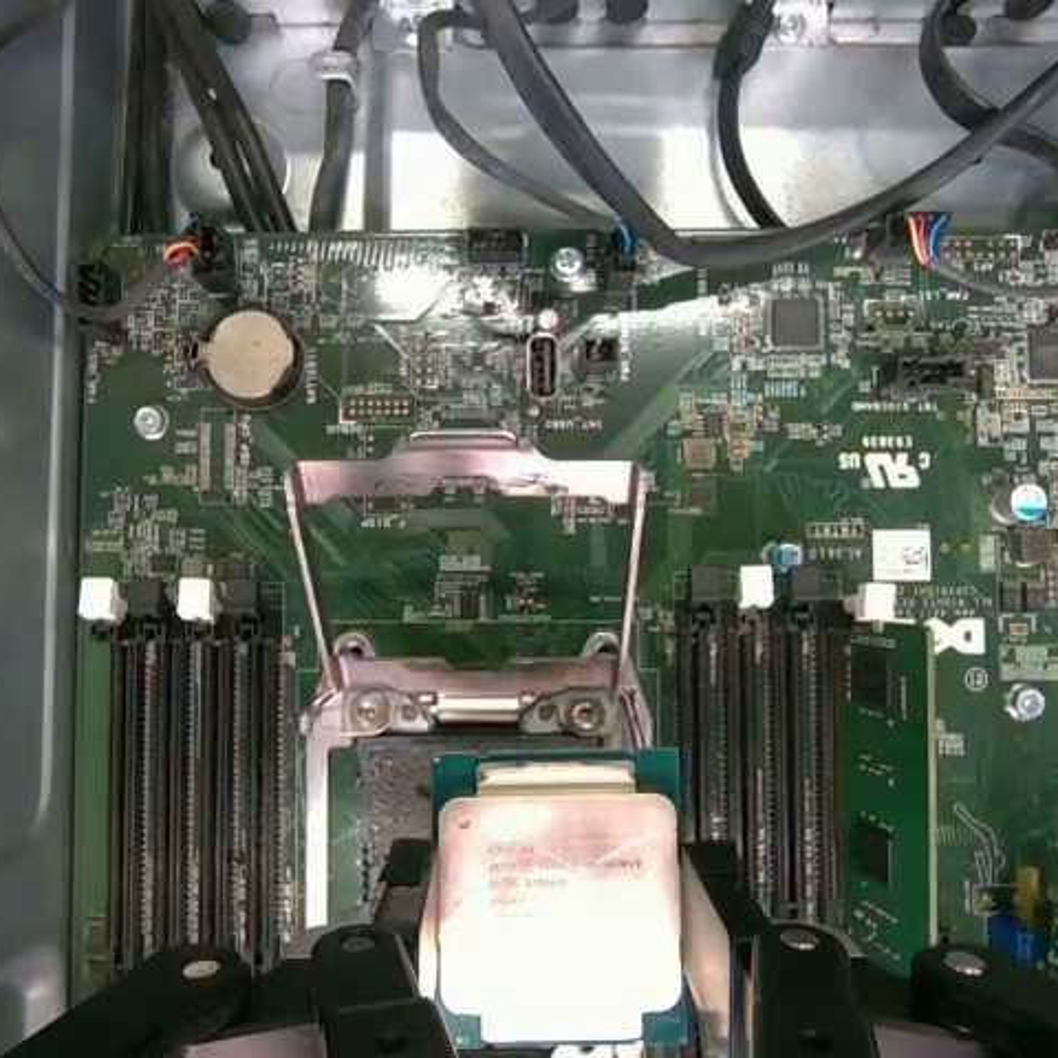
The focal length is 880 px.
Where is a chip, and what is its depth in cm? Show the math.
Position in the image: (1052, 347)
Opposite edges: (1054, 325), (1054, 380)
Size in the image = 380 − 325 = 55 px
Real size ≈ 1.2 cm
Depth = focal length × real size / size in the image = 880 × 1.2 / 55 = 19.2 cm
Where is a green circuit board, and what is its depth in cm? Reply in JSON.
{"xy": [836, 406], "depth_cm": 19.6}
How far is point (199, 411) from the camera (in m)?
0.198
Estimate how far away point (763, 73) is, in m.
0.214
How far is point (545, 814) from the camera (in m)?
0.156
